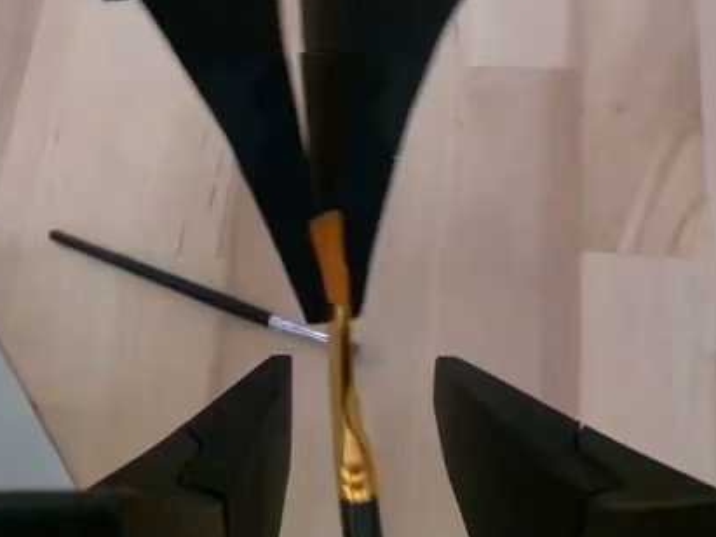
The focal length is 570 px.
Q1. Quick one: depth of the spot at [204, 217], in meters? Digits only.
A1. 0.234

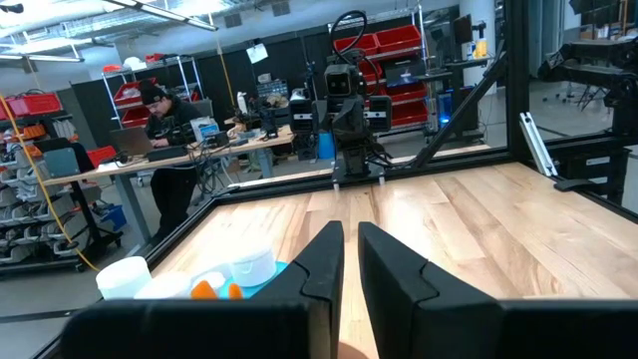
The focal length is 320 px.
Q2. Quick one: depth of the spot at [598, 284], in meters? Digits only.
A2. 0.333

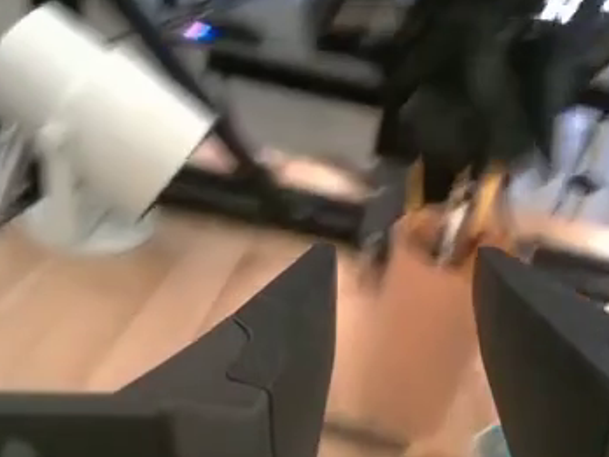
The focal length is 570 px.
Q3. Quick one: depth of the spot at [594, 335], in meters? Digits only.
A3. 0.067

